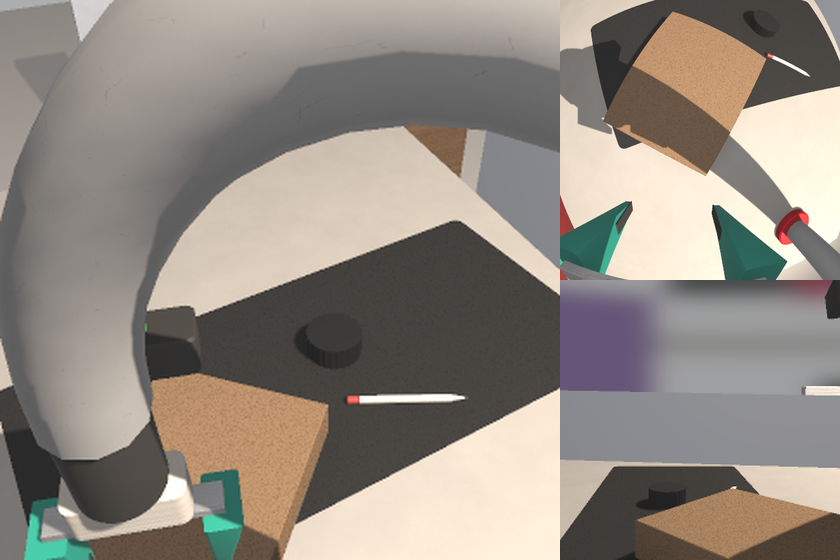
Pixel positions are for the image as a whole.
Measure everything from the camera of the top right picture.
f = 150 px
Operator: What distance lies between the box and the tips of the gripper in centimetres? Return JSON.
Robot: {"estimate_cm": 14.7}
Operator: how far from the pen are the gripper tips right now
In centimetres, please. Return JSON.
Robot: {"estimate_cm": 31.6}
